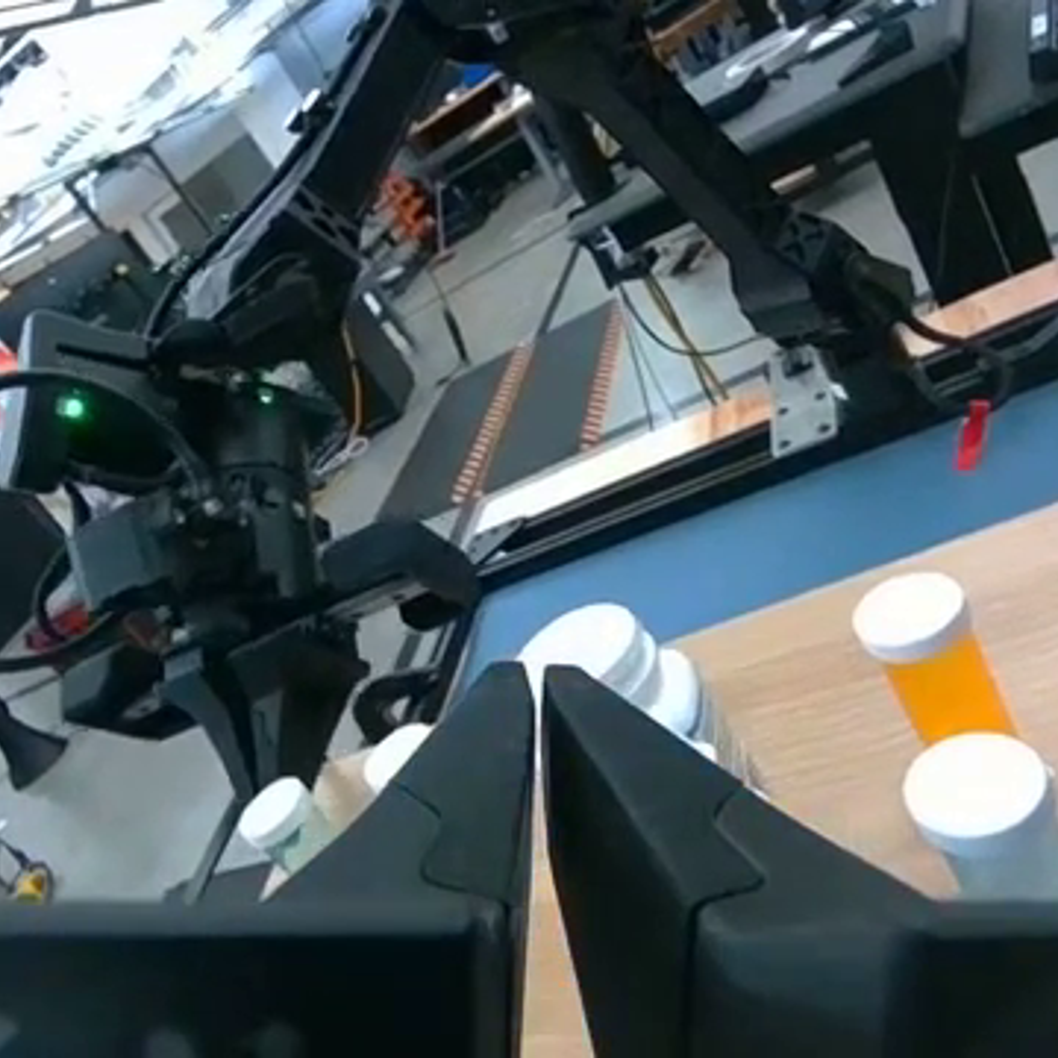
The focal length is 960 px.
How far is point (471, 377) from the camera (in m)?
4.483
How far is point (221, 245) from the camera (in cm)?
44.9
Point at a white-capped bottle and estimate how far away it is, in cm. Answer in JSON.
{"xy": [980, 780], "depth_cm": 18.8}
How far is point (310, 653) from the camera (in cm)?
37.6
